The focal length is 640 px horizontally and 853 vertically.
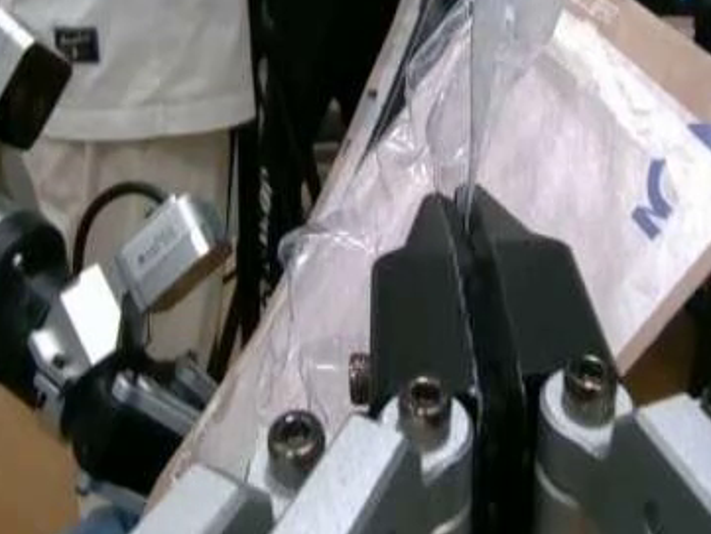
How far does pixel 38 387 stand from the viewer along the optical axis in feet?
1.040

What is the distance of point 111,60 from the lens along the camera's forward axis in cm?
76.8

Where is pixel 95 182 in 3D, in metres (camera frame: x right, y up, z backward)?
(-0.319, 0.079, -0.804)

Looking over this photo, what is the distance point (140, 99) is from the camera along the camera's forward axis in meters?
0.783

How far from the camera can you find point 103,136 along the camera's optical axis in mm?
780

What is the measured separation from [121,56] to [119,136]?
0.237 feet

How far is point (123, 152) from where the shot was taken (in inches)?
31.83

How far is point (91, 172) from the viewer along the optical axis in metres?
0.799

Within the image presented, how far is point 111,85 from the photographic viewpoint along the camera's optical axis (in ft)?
2.542

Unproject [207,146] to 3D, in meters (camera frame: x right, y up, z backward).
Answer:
(-0.192, 0.119, -0.847)

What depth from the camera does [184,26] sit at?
77.5cm

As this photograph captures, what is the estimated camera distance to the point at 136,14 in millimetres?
761

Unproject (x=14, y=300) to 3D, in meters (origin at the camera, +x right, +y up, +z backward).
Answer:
(-0.167, -0.012, -0.324)
